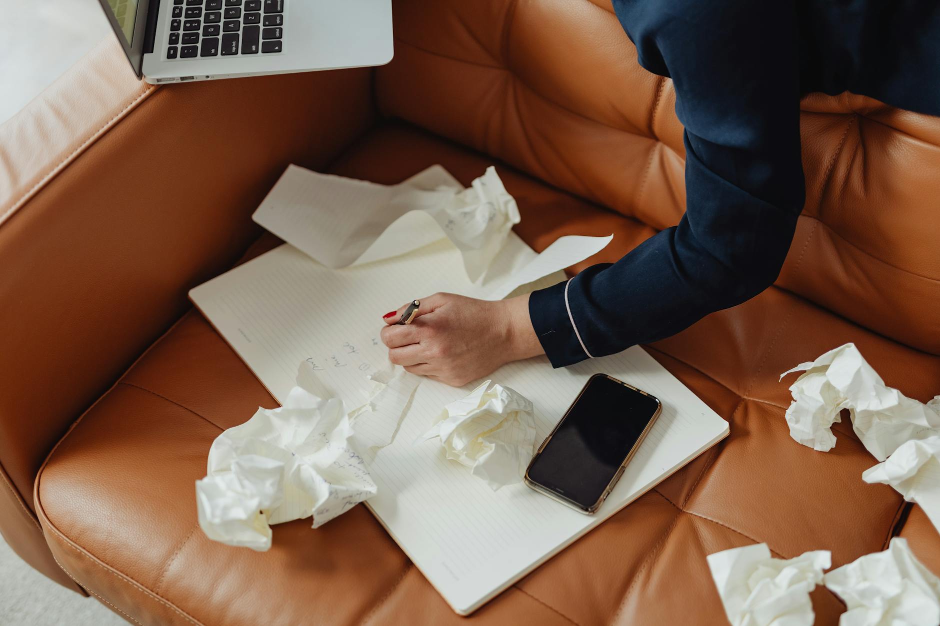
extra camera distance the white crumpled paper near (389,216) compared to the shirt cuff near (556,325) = 15.8 cm
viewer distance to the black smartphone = 101.6 cm
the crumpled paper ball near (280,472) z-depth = 94.6 cm
